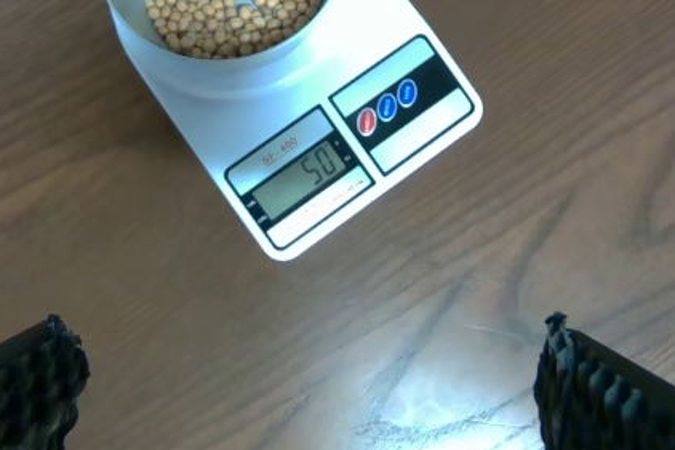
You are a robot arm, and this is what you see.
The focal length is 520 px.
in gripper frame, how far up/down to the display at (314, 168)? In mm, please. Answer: down: 55
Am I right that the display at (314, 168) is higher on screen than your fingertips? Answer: yes
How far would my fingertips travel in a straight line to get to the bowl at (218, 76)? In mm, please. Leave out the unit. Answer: 187
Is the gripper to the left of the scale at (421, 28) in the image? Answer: yes
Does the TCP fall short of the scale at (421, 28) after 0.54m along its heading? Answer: no
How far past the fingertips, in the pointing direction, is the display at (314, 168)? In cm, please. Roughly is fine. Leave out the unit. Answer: 19
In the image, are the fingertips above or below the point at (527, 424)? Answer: above
